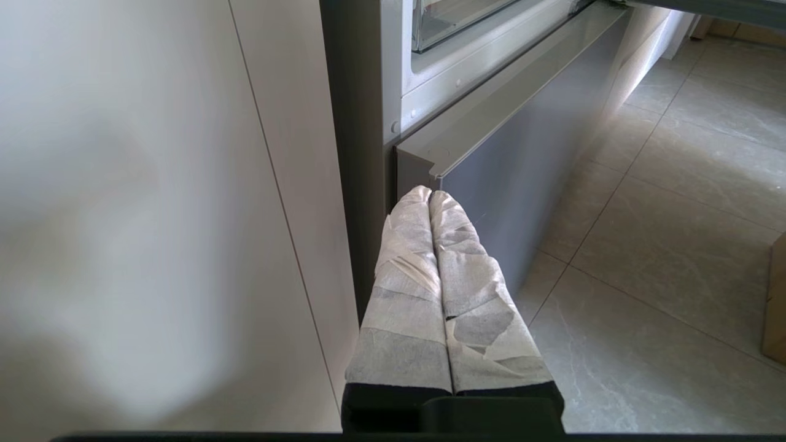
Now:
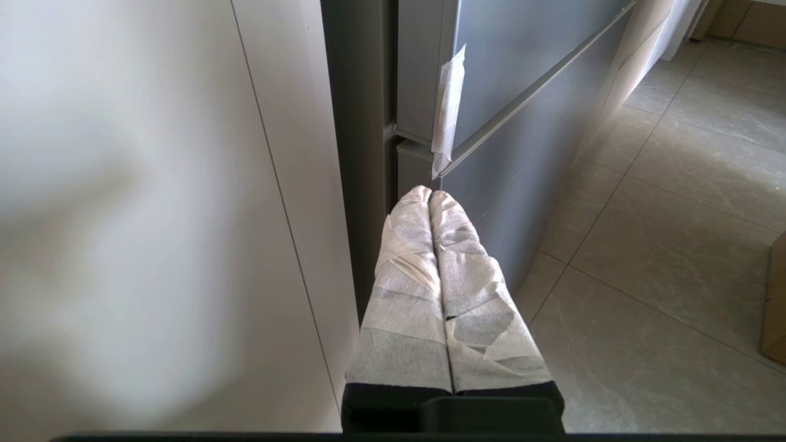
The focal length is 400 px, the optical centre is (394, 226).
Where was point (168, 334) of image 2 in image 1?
[167, 334]
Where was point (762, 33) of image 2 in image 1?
[763, 31]
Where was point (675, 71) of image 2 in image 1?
[676, 70]
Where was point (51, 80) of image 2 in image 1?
[48, 80]
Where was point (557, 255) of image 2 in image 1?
[557, 254]
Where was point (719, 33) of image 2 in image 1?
[721, 32]
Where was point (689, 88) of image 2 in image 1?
[690, 86]
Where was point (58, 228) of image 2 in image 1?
[55, 229]
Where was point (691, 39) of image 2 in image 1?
[692, 38]
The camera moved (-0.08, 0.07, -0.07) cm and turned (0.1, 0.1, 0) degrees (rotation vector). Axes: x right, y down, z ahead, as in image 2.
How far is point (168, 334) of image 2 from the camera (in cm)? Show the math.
Same point in image 1: (167, 334)
Lens distortion: small
Corrected for the turn = (167, 334) rotated by (-0.1, -0.1, 0) degrees = (166, 335)
Parallax in x = 166 - 168 = -2 px, too small to triangulate
Depth by eye ≈ 25.8 cm
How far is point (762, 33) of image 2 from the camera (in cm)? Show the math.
Same point in image 1: (763, 31)
Lens distortion: small
Corrected for the turn = (763, 31) rotated by (-0.1, -0.1, 0) degrees = (761, 32)
Parallax in x = 761 - 762 = -1 px, too small to triangulate
Depth by eye ≈ 233.0 cm
